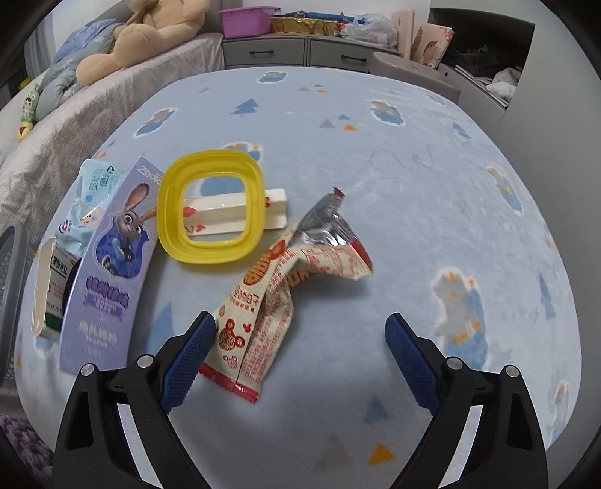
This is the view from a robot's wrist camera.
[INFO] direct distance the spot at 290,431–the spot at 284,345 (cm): 5.0
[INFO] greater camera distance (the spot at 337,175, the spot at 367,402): spot at 337,175
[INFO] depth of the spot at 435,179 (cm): 20.2
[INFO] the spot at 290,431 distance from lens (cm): 9.5
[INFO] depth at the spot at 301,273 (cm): 12.1
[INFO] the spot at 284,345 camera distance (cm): 12.1
